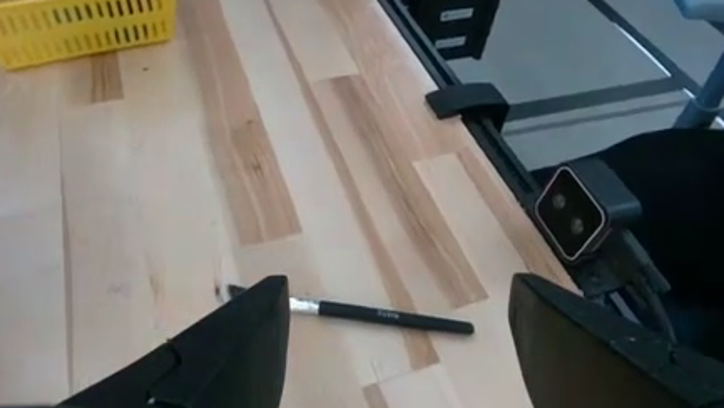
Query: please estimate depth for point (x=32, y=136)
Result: 35.8 centimeters
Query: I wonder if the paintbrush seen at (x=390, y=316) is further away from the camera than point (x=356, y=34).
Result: no
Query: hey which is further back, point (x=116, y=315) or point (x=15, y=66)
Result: point (x=15, y=66)
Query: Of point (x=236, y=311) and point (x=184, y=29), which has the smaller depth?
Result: point (x=236, y=311)
